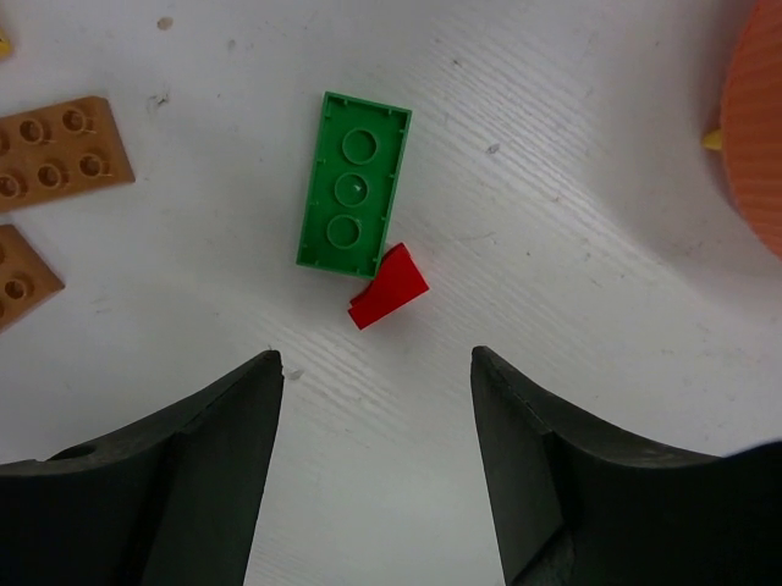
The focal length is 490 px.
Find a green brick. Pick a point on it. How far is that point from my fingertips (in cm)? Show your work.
Where the fingertips would meet: pixel (376, 359), depth ≈ 14.9 cm
Green brick: pixel (362, 134), depth ≈ 17.6 cm
Forward = object depth − fingertip depth = 17.6 − 14.9 = 2.7 cm
Right of the fingertips ≈ -0.6 cm
Down from the fingertips ≈ -7.8 cm
Distance = √(forward² + right² + down²) = √(2.7² + (-0.6)² + (-7.8)²) = 8.3 cm
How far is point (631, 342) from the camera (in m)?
0.209
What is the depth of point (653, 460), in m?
0.063
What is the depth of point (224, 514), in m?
0.097
